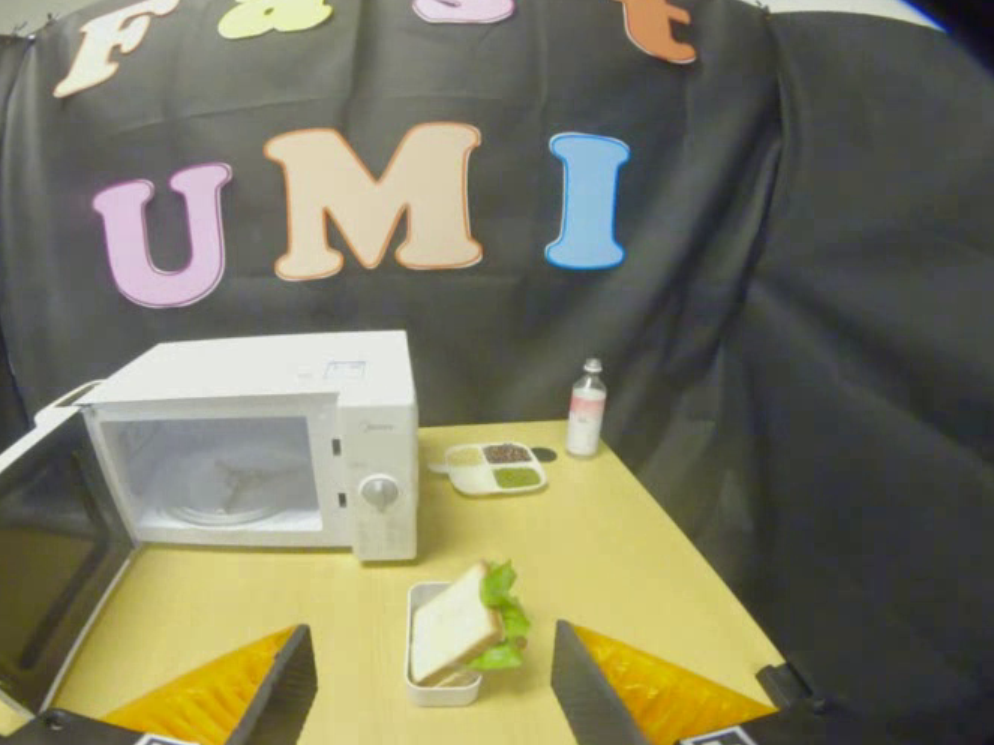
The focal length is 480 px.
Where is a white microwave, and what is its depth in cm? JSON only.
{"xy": [266, 438], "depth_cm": 78.4}
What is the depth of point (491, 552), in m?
0.61
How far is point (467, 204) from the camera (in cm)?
73.5
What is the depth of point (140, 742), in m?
0.06
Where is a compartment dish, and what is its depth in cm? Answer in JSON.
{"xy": [494, 466], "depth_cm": 79.6}
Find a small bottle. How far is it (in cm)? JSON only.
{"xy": [585, 412], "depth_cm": 80.0}
